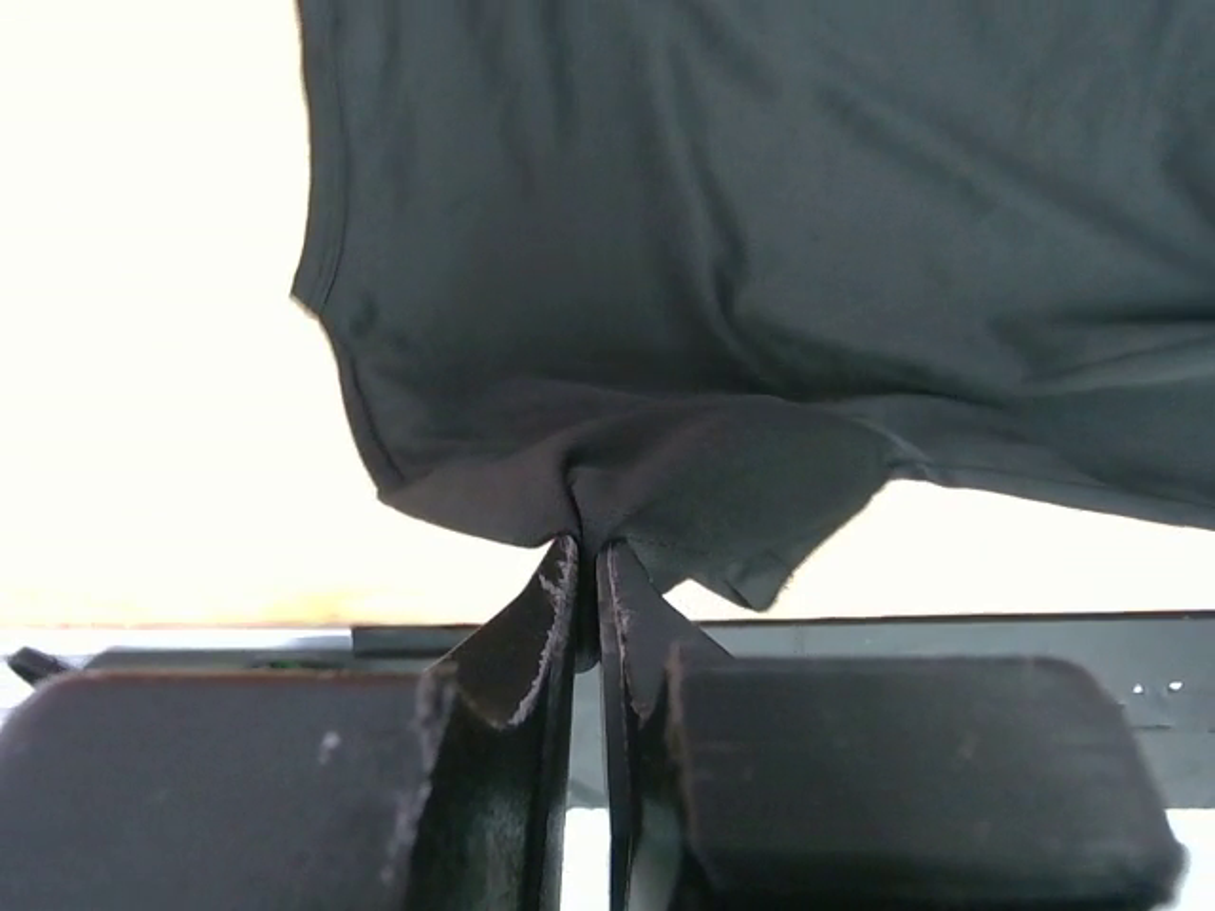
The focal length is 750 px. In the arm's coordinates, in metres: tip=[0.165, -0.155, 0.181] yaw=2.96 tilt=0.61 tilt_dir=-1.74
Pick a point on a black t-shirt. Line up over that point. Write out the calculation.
Black t-shirt: pixel (669, 274)
Where the gripper would land: (600, 404)
Error right in the image ≈ 0.026 m
Error up in the image ≈ 0.050 m
Image right, in the arm's axes = (cos(yaw), sin(yaw)) = (cos(2.96), sin(2.96)) = (-0.984, 0.181)
Image up, in the arm's axes = (-sin(yaw), cos(yaw)) = (-0.181, -0.984)
Move = error right · image right + error up · image up = 0.026 · (-0.984, 0.181) + 0.050 · (-0.181, -0.984) = (-0.035, -0.044) m
Target = tip + move = (0.165, -0.155) + (-0.035, -0.044) = (0.130, -0.199) m
Distance to move = √((-0.035)² + (-0.044)²) = 0.056 m
Lined up to begin with (within 0.02 m)? 0.056 ≥ 0.02, so no
